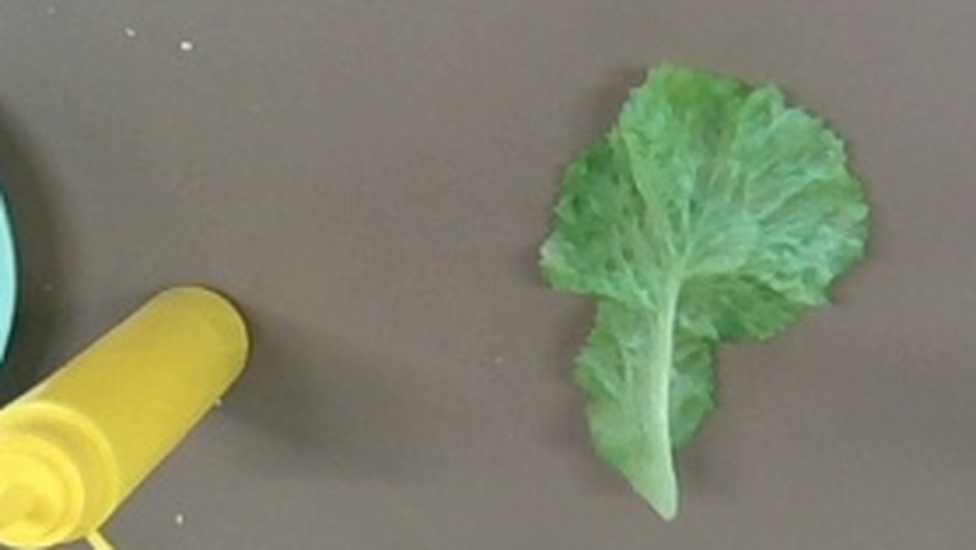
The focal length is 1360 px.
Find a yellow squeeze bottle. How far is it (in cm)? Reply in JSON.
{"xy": [71, 446], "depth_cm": 41.0}
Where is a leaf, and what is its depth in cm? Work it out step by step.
Position in the image: (715, 208)
Endpoints: (585, 391), (790, 107)
Apparent size = √((790 − 585)² + (391 − 107)²) = 350 px
True size ≈ 13.8 cm
Depth = focal length × true size / apparent size = 1360 × 13.8 / 350 = 53.6 cm
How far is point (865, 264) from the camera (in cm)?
54.4
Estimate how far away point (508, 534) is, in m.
0.569
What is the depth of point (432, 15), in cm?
52.9
